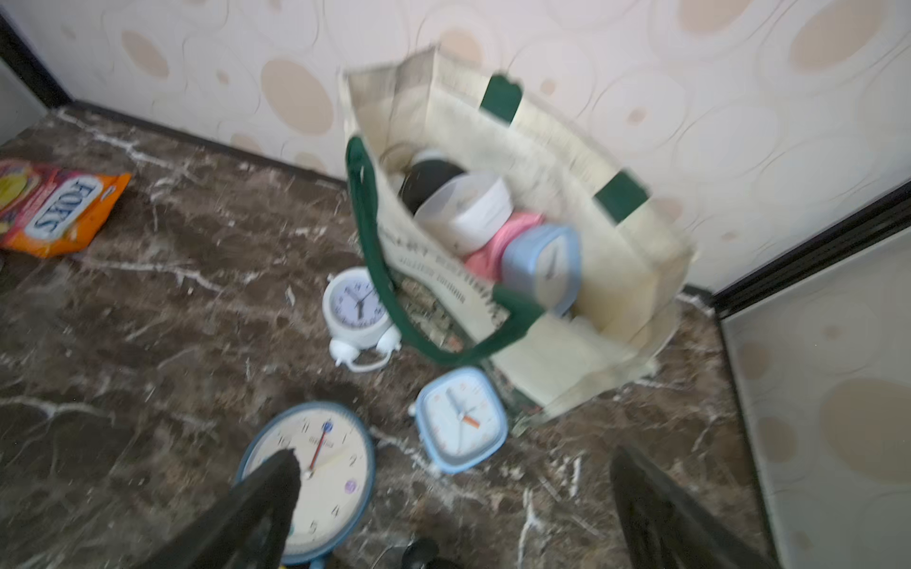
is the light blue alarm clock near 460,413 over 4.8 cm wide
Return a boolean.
true

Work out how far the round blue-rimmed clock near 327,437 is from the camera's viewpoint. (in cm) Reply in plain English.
I'd estimate 32.2 cm.

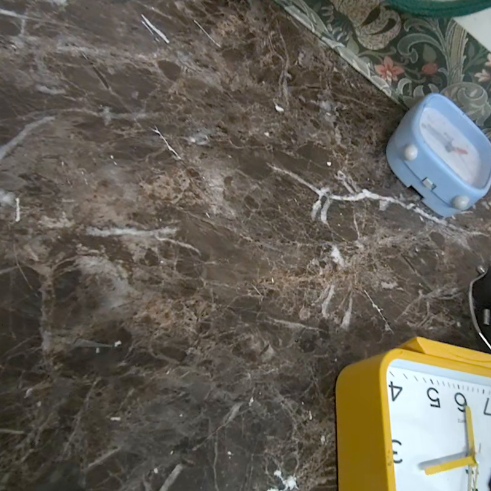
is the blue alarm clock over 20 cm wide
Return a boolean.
false

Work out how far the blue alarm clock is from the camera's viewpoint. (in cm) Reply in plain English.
I'd estimate 34.2 cm.

